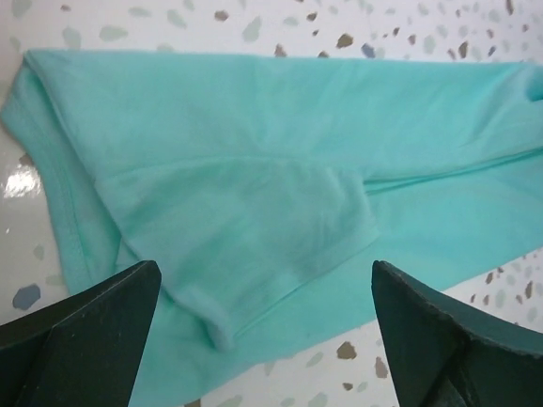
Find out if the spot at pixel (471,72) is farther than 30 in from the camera no
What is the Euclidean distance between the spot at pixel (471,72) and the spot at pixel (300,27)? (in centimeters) 20.5 cm
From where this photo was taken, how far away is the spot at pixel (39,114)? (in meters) 0.226 m
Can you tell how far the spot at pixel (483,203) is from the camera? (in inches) 14.8 in
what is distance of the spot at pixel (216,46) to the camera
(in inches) 10.7 in
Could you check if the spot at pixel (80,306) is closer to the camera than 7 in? yes
